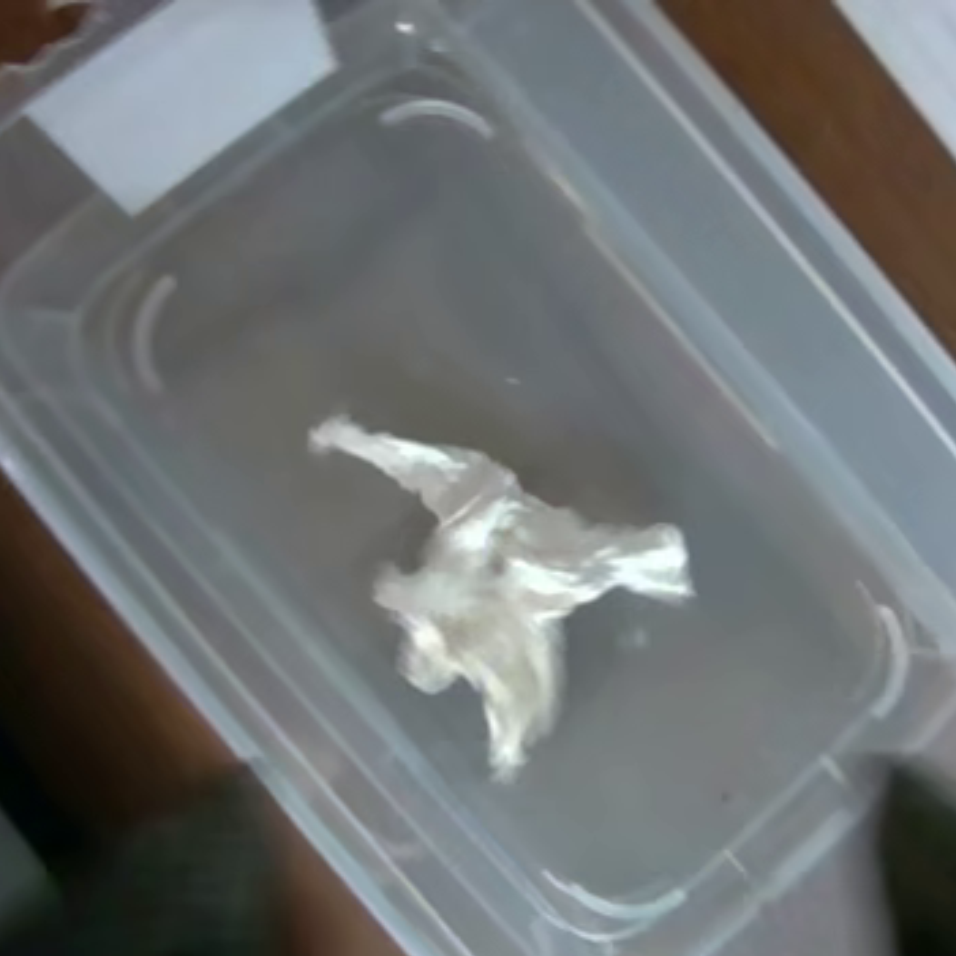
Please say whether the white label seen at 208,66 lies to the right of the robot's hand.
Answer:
no
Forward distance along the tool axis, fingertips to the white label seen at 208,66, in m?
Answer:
About 0.198 m, forward only.
